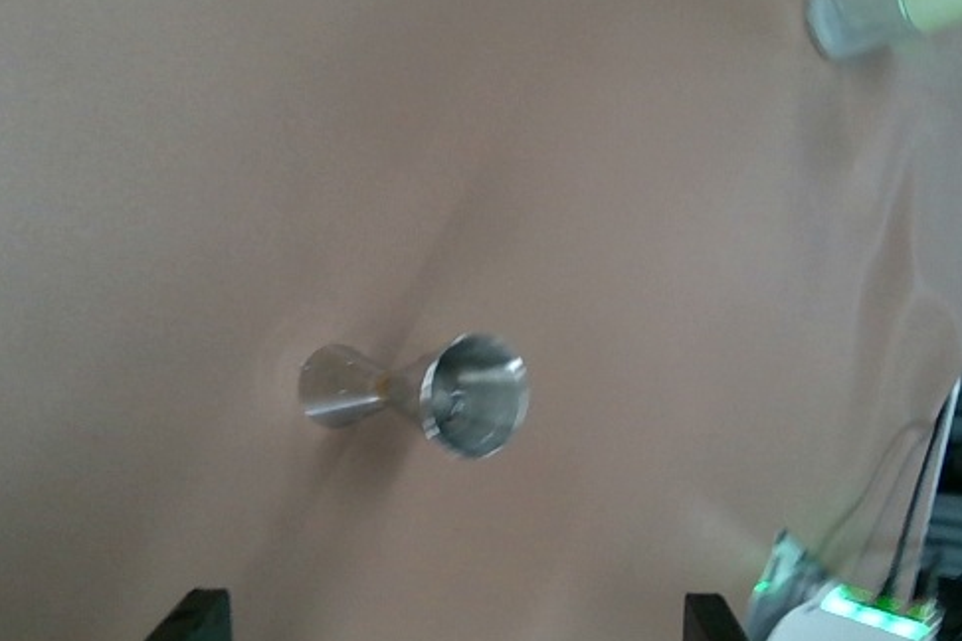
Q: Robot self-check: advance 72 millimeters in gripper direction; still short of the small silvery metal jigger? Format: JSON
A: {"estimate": true}
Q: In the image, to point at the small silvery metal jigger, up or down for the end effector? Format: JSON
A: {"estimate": "up"}
